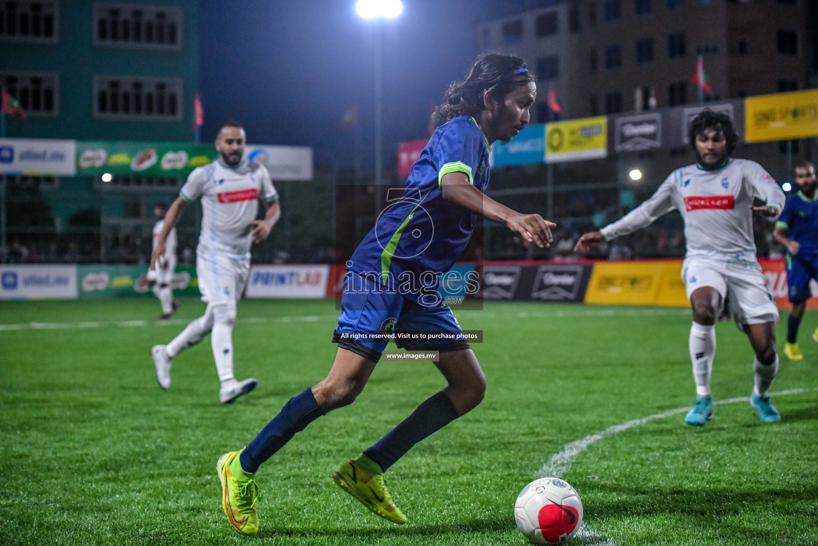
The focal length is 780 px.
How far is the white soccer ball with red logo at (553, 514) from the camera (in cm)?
333.0
